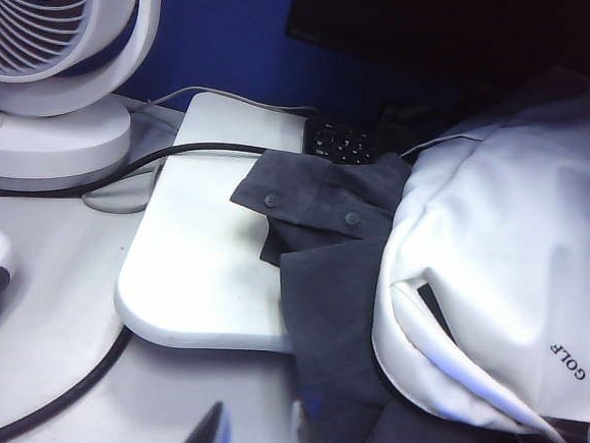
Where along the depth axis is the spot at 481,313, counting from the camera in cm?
Its depth is about 26.8 centimetres.

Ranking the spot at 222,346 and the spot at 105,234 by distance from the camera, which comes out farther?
The spot at 105,234 is deeper.

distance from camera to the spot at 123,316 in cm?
Approximately 32.3 centimetres.

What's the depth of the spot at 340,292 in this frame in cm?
Maybe 29.9 centimetres.

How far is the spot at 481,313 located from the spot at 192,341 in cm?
About 19.0 centimetres.

